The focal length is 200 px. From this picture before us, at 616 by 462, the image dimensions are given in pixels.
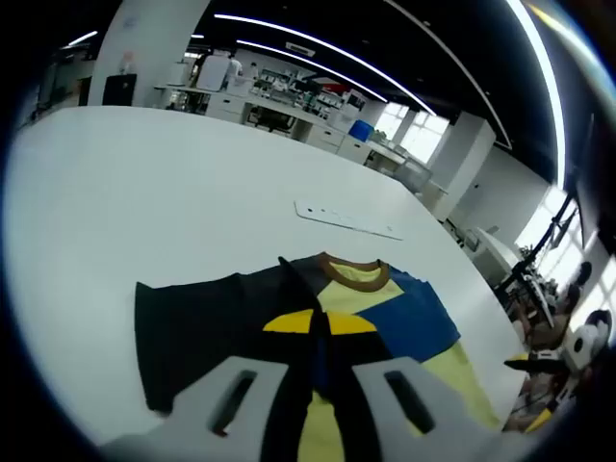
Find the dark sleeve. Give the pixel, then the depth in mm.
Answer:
(192, 327), 148 mm

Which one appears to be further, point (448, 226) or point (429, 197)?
point (448, 226)

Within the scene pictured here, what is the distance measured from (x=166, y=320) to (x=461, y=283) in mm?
657

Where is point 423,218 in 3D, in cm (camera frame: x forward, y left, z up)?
(78.3, -45.4, 3.9)

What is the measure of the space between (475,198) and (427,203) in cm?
161.0

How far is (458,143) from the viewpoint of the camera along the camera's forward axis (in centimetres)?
336.3

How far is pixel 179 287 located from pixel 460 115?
5.33 m

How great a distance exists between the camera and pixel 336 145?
7.519 ft

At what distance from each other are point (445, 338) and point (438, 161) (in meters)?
4.70

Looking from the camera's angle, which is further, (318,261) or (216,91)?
(216,91)

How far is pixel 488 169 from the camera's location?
3478mm

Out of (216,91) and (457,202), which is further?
(457,202)

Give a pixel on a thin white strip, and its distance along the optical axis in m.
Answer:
[346, 219], 0.459 m

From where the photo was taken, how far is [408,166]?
2519 mm

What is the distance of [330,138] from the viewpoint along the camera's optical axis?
7.277 ft

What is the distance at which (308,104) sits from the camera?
199.85 inches

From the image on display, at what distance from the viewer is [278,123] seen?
286.6 cm

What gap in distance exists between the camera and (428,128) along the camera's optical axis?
15.714 feet

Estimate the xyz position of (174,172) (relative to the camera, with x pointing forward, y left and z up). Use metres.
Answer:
(0.323, 0.284, 0.109)
